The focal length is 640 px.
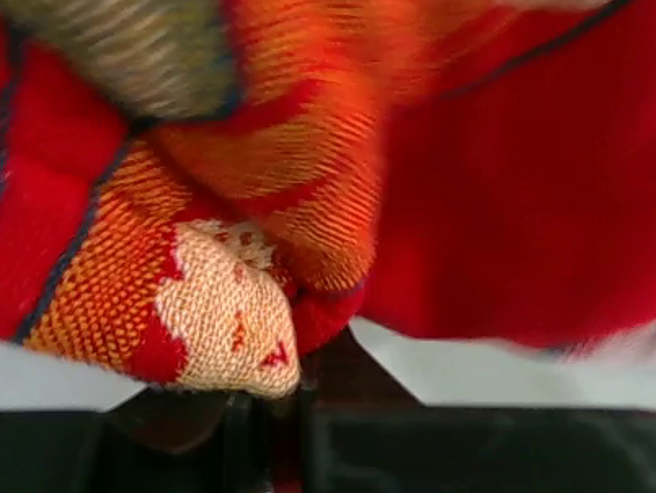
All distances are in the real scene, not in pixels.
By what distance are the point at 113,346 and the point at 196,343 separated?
0.034ft

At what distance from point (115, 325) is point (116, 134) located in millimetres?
24

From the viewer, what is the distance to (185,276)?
0.269 feet

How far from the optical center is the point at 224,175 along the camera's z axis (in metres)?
0.085

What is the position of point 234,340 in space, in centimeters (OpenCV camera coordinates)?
(-1.2, 1.2, 8.5)

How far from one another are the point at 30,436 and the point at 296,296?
66 mm

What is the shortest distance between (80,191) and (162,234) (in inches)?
0.45

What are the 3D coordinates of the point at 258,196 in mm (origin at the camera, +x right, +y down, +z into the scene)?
(-9, -7, 86)

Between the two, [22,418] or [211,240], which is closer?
[22,418]

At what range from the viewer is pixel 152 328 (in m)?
0.079

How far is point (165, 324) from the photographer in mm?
80

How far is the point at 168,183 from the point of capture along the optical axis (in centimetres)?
8.5

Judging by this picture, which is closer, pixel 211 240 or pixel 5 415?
pixel 5 415

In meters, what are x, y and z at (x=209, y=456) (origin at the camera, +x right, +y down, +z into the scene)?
(-0.012, 0.021, 0.065)

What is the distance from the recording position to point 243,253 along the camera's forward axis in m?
0.091

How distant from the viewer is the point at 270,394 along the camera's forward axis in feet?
0.302

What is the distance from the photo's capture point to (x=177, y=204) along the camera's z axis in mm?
85

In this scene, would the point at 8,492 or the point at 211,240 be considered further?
the point at 211,240

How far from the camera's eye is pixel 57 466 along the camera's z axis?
37mm
